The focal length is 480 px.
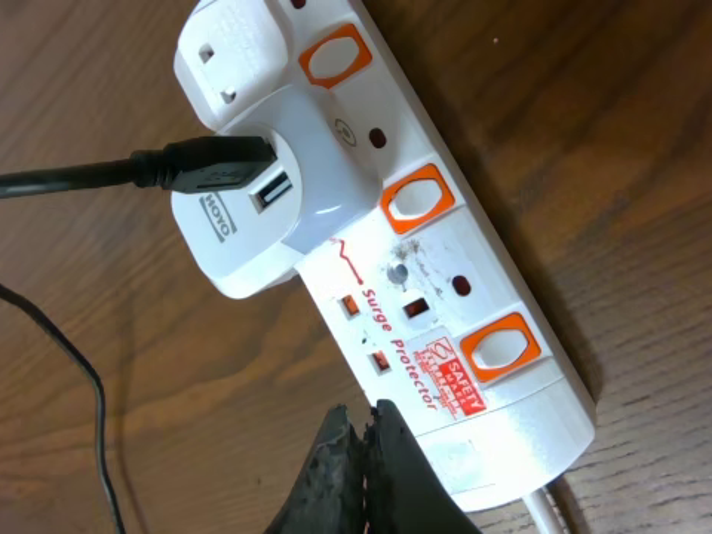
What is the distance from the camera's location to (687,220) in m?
0.145

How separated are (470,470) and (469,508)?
0.56 inches

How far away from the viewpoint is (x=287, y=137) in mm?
134

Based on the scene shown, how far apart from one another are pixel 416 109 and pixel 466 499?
135 millimetres

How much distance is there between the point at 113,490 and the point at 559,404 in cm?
29.1

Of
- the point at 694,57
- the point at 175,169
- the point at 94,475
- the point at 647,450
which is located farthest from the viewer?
the point at 94,475

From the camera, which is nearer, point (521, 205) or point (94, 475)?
point (521, 205)

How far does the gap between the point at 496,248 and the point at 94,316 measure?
24.1 centimetres

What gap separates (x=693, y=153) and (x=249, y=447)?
22.4 centimetres

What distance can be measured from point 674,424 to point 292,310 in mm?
149

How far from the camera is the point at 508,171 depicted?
16.6 cm

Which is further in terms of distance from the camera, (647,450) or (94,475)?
(94,475)

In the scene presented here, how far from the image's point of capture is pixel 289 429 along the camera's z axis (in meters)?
0.231

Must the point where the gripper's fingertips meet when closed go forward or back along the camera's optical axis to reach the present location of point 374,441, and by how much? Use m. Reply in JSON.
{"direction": "back", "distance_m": 0.020}

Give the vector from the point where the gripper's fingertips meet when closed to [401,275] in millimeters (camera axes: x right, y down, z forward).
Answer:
(17, -32, 67)

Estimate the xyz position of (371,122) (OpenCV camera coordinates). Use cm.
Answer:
(0.5, -4.8, 15.9)

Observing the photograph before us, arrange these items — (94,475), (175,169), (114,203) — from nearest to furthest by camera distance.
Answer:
1. (175,169)
2. (114,203)
3. (94,475)

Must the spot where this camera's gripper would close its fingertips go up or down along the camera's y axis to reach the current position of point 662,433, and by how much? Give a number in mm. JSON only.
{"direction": "down", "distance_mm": 21}

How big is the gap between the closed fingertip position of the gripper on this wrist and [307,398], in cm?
13.2

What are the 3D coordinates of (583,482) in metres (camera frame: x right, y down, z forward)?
(0.082, 0.077, 0.173)

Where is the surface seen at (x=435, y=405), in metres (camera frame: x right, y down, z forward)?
(0.027, 0.047, 0.165)

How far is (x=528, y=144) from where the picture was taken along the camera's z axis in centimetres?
16.1

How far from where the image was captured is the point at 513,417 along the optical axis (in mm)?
153

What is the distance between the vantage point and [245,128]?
13.9cm

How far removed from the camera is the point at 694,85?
0.139 meters

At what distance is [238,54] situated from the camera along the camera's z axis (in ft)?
0.562

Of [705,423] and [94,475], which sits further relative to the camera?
[94,475]
